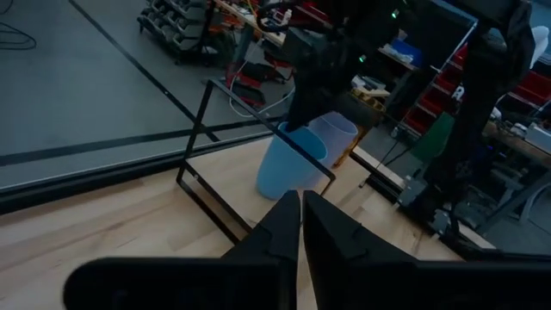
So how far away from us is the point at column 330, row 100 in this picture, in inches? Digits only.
13.9
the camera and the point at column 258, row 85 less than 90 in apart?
no
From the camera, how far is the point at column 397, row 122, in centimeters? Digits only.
393.4
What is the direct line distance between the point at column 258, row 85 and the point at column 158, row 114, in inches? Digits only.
50.1
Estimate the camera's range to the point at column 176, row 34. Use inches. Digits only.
115.4
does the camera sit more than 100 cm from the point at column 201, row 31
yes
